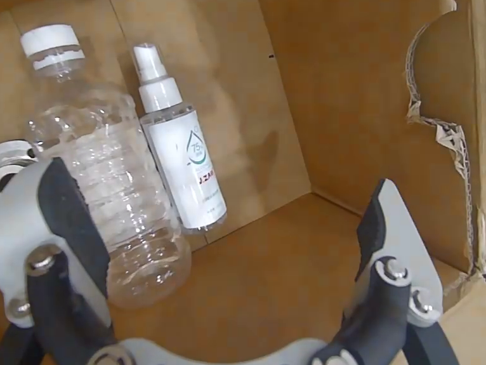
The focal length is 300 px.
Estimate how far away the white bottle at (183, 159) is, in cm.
20.7
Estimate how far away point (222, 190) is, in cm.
26.3
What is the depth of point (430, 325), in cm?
7.5
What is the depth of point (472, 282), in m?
0.16
